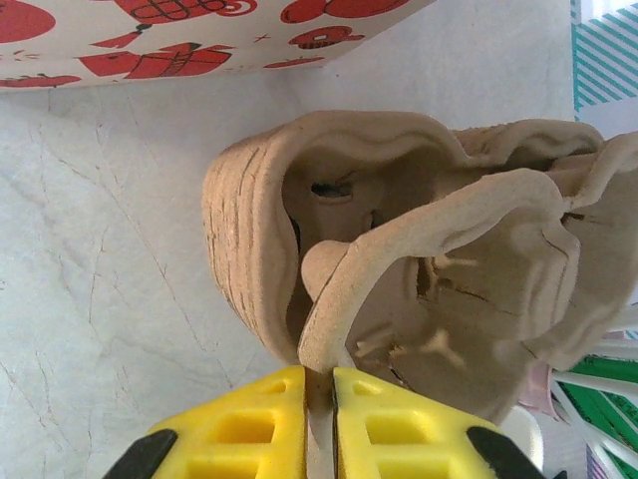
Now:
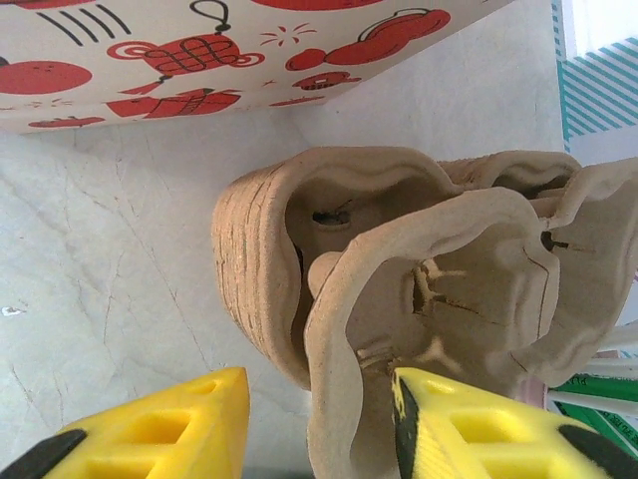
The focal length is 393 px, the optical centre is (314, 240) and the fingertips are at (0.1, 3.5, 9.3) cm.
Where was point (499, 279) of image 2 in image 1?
[513, 266]
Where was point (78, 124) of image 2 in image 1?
[51, 84]
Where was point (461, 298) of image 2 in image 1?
[469, 284]
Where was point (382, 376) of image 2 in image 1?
[383, 367]
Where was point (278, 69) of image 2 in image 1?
[273, 20]
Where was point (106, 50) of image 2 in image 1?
out of view
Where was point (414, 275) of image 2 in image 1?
[418, 259]
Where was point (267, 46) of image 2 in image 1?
out of view
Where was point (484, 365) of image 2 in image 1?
[492, 353]
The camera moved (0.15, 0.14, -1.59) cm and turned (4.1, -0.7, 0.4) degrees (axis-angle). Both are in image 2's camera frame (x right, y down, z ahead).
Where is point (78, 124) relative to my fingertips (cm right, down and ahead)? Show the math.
Same point in image 1: (51, 84)
Lens distortion: small
With the camera's turn undone = (51, 84) rotated by (-4.1, 0.7, -0.4) degrees = (63, 119)
Shift in x = 63 - 78 = -15 px
Pixels from centre = 63 - 314 = -251 px
Depth = (focal length · move right - pixels from centre · move ahead) / shift = (393 · 0.15 - (-251) · (-1.59)) / (-15) = (58.95 - 399.09) / (-15) = -340.14 / (-15) = 22.7 cm
Right of the camera ≈ -13.8 cm
Down from the camera ≈ -6.8 cm
From the fingertips = (right, down, depth) - fingertips = (-13.8, -6.8, 22.7) - (0.1, 3.5, 9.3) = (-13.9, -10.3, 13.4) cm
Is that point where the fingertips would close? no
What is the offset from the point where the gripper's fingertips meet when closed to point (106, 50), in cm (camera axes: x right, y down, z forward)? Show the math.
Same point in image 1: out of view, so can't triangulate
Estimated depth ≈ 13.4 cm
Right of the camera ≈ -7.2 cm
Down from the camera ≈ -6.6 cm
From the fingertips = (right, down, depth) - fingertips = (-7.2, -6.6, 13.4) - (0.1, 3.5, 9.3) = (-7.3, -10.1, 4.1) cm
Is that point where the fingertips would close? no
